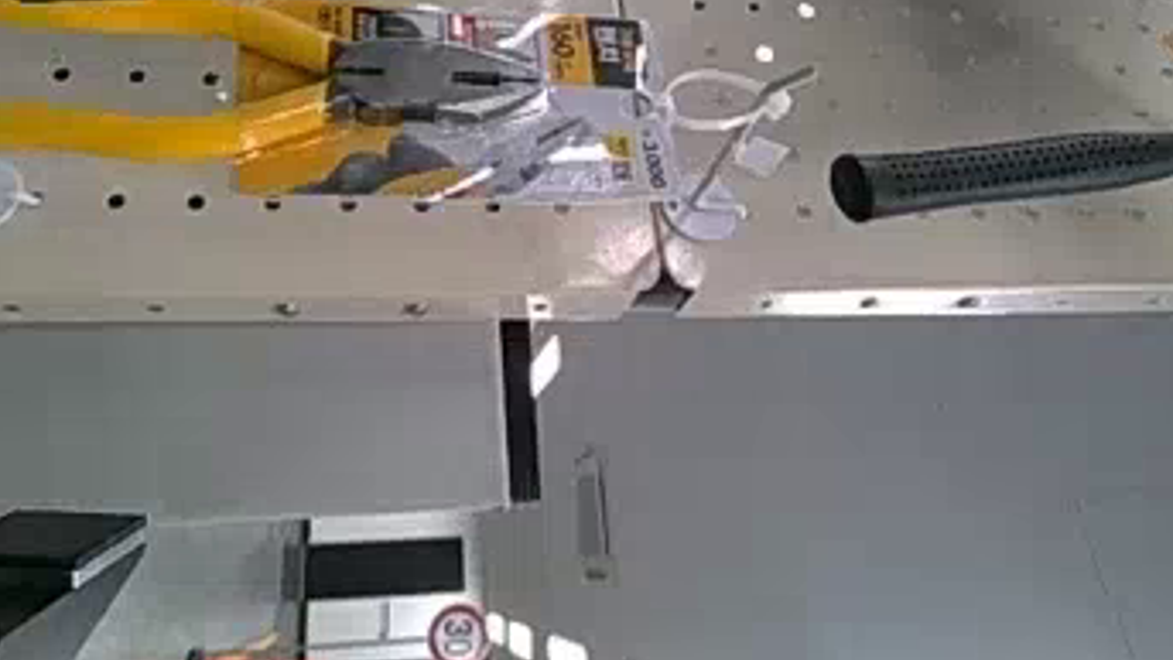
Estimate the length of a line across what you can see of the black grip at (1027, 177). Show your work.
True span: about 2.0 cm
Endpoints: (1024, 141), (1029, 199)
Span in the image = sqrt((1029 - 1024)^2 + (199 - 141)^2) = 58 px
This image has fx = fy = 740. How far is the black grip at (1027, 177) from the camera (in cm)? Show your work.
Depth = focal length * true span / span in the image = 740 * 2.0 / 58 = 25.5 cm
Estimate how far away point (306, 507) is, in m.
0.27
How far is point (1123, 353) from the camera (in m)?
1.15
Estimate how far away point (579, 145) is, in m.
0.23
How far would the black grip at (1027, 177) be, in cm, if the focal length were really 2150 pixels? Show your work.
Depth = focal length * true span / span in the image = 2150 * 2.0 / 58 = 74.1 cm
